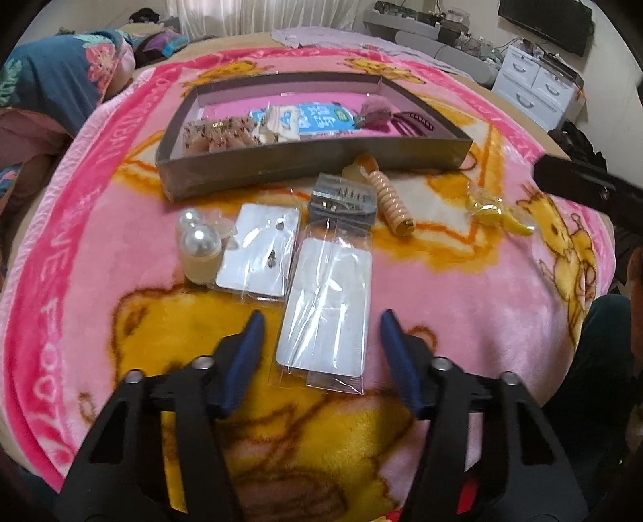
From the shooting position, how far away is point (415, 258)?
0.505ft

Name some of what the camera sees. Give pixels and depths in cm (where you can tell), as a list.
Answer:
- long clear sleeve [328,309]
- pink bear blanket [461,289]: 14.2 cm
- pearl ornament [200,250]: 12.1 cm
- earring card [261,249]: 14.2 cm
- peach coil tie [392,200]
- dark clip packet [344,198]: 15.7 cm

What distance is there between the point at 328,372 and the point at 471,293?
108 mm

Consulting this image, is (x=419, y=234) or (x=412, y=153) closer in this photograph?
(x=419, y=234)

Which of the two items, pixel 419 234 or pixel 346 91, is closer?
pixel 419 234

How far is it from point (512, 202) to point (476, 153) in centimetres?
9.8

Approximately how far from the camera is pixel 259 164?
0.569 feet

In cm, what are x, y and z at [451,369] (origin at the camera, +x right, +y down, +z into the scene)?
(4.6, 4.0, 7.2)

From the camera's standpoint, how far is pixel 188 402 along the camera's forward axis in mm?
56

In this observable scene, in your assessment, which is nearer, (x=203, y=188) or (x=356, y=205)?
(x=356, y=205)

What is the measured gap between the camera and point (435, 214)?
0.184 meters

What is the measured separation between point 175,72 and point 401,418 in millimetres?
722

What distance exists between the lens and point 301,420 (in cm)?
9.7

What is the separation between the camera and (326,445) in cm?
9.3

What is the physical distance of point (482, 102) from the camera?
454 millimetres

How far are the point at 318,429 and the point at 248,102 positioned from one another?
0.374 metres

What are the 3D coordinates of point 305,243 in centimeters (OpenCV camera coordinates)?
(-0.8, -0.7, 13.5)

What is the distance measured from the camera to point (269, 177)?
18.6 centimetres
